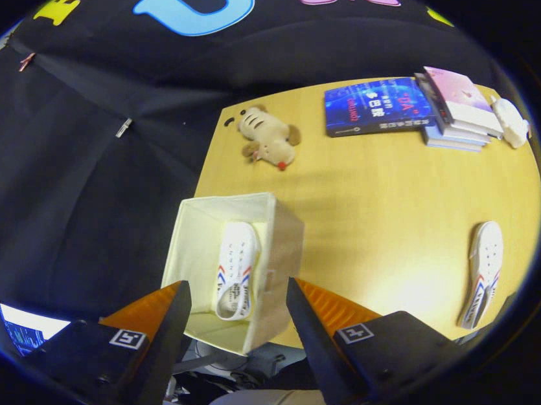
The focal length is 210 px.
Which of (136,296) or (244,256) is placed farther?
(136,296)

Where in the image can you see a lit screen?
(25,328)

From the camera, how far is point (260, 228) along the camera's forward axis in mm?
456

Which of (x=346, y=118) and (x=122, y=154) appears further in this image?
(x=122, y=154)

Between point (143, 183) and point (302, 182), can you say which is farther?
point (143, 183)

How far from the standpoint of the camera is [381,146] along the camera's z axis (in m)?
0.432

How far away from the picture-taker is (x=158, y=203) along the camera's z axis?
90.1cm

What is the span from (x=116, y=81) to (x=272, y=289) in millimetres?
1051

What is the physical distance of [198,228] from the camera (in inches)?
16.46

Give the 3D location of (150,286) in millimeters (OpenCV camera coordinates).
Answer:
(-538, 458, 797)

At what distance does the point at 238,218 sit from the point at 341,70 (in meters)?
0.649

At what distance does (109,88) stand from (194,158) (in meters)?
0.618

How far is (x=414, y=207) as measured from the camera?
35.2 cm

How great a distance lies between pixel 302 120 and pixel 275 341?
0.642 meters

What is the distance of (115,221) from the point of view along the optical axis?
718 mm

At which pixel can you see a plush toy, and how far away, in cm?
(268, 136), 51.1 cm

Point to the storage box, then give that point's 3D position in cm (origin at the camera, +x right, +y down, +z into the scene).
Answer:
(280,244), at (1.6, 7.1, 30.9)

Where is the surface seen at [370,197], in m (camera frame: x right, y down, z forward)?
(0.208, -0.011, 0.404)

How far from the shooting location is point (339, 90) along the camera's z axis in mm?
496

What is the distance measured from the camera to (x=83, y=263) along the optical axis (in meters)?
0.568
